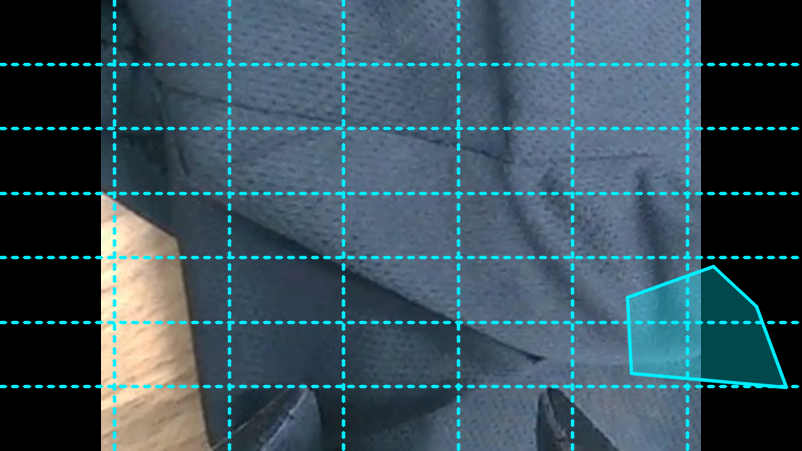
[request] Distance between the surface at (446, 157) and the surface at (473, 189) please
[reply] 7 mm
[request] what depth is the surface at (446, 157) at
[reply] 141 mm
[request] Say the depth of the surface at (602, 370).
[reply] 183 mm
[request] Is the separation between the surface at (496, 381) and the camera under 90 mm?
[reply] no
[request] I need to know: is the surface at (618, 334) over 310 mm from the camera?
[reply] no
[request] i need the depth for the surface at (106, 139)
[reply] 141 mm
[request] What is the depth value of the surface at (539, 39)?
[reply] 148 mm
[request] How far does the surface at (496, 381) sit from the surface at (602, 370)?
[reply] 28 mm
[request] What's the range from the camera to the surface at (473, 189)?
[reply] 144 mm
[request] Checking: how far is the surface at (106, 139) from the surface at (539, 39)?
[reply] 71 mm
